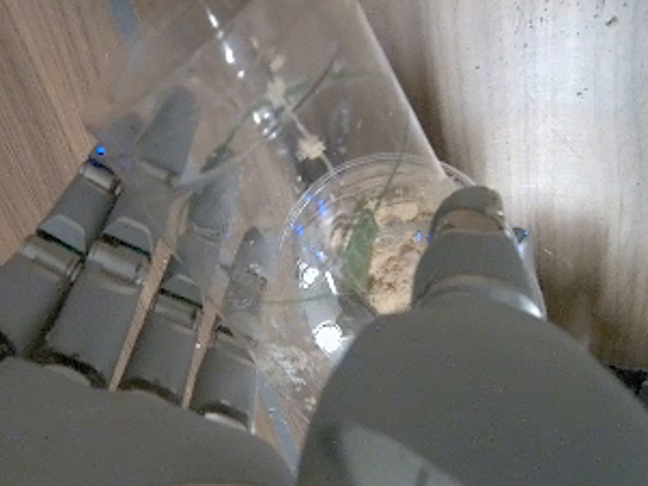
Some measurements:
**The point at (502, 450) — depth?
A: 2.7 cm
B: 5.2 cm**
B: 5.2 cm

**Which is further off, the point at (597, 22) or the point at (638, 373)?
A: the point at (597, 22)
B: the point at (638, 373)**
B: the point at (638, 373)

**How far into the scene is the point at (502, 407), counting from the camera?
A: 5.5 cm
B: 1.5 cm
C: 3.6 cm
D: 2.3 cm**
A: 5.5 cm

**Depth comparison between the point at (334, 7) and the point at (560, 241): which is farther?
A: the point at (560, 241)
B: the point at (334, 7)**
A: the point at (560, 241)

**What distance separates the point at (528, 84) from the camera?
A: 89.7 cm
B: 53.9 cm
C: 149.3 cm
D: 32.4 cm**
D: 32.4 cm

**What is the Euclidean distance between the point at (502, 407) and the point at (638, 373)?
A: 42.5 cm
B: 60.1 cm
C: 85.1 cm**
A: 42.5 cm

